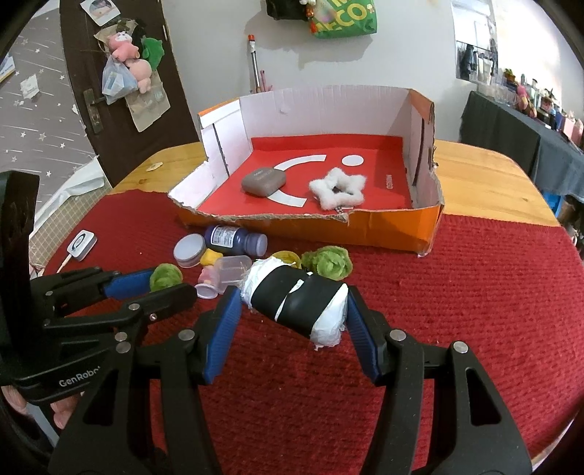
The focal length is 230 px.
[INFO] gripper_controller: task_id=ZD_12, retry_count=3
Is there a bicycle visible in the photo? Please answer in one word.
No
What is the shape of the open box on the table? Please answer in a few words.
Rectangular.
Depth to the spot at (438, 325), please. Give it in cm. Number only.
12.8
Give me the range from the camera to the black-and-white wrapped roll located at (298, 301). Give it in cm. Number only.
10.6
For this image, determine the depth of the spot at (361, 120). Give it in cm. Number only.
29.6
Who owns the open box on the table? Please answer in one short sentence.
The photo cannot show who owns the box.
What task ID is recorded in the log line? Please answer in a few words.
The task ID is ZD_12.
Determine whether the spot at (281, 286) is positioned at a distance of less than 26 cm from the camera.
yes
